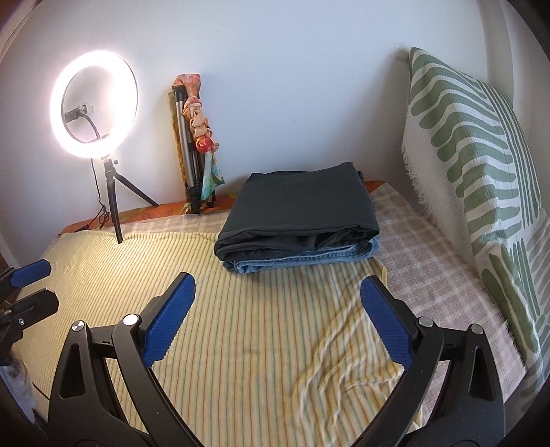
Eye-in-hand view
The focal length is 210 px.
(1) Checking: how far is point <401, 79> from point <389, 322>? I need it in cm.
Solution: 59.9 cm
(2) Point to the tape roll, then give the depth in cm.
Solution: can't see any tape roll
